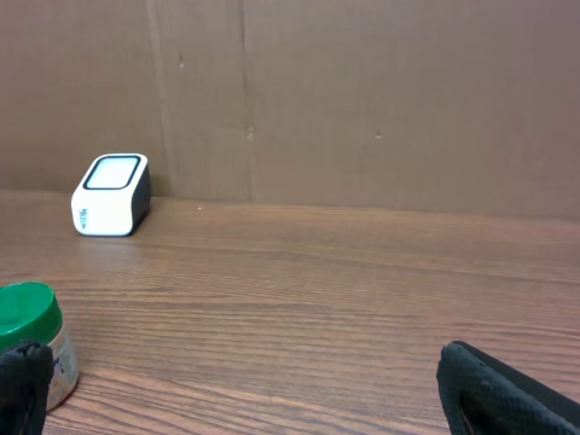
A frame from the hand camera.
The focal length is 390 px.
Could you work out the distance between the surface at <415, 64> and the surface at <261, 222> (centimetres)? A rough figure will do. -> Close to 30 centimetres.
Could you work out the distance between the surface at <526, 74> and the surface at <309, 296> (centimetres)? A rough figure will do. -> Close to 40 centimetres.
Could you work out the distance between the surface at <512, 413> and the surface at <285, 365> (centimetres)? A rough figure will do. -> Close to 28 centimetres.
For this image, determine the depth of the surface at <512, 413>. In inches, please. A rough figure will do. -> I'd estimate 3 inches.
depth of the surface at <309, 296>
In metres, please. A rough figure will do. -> About 0.42 metres from the camera.
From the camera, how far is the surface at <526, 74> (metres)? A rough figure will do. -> Close to 0.52 metres.
